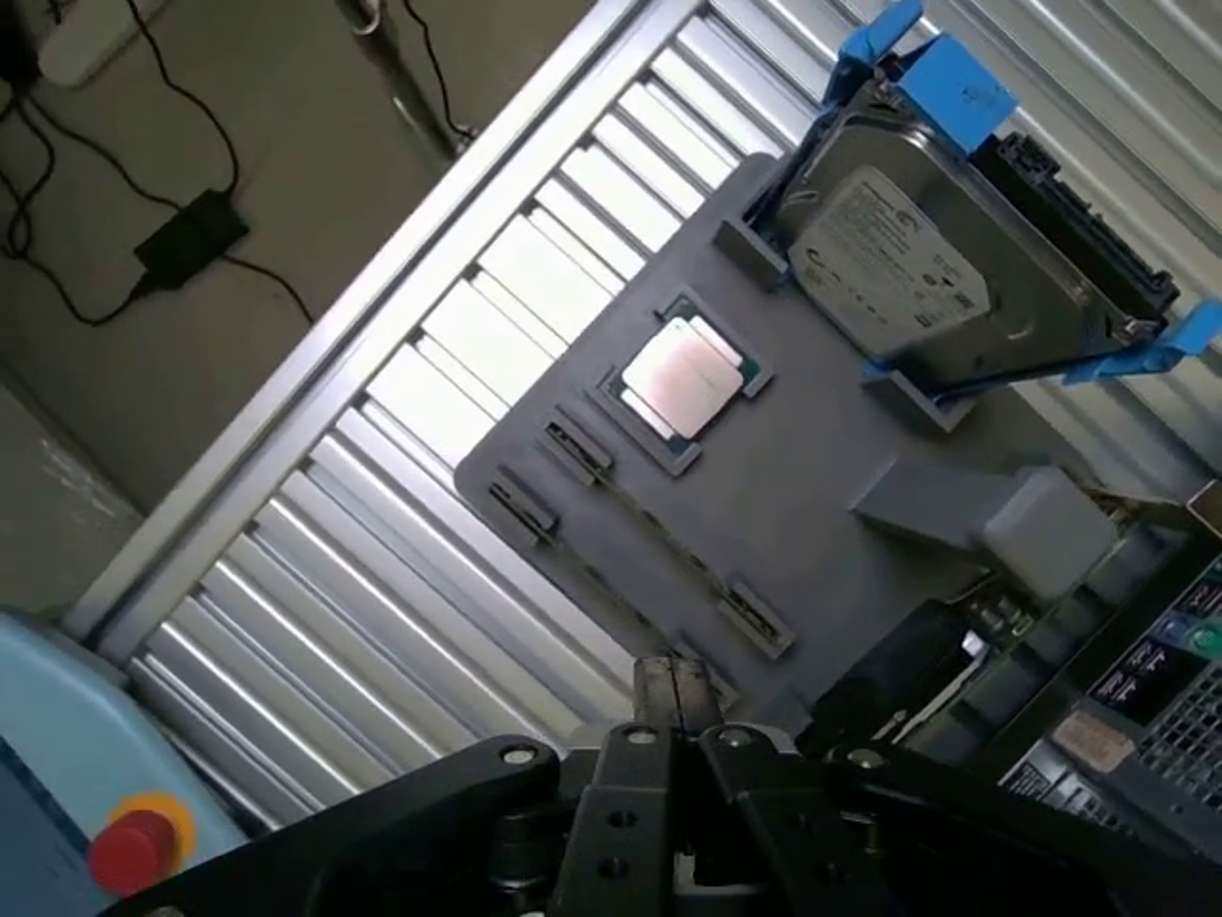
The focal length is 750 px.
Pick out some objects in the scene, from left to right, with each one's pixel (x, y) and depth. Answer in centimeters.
white power strip: [92, 33], 116.9 cm
red emergency stop button: [138, 851], 29.8 cm
black power adapter: [201, 234], 118.2 cm
silver CPU processor: [680, 381], 32.6 cm
gray plastic tray: [741, 549], 34.2 cm

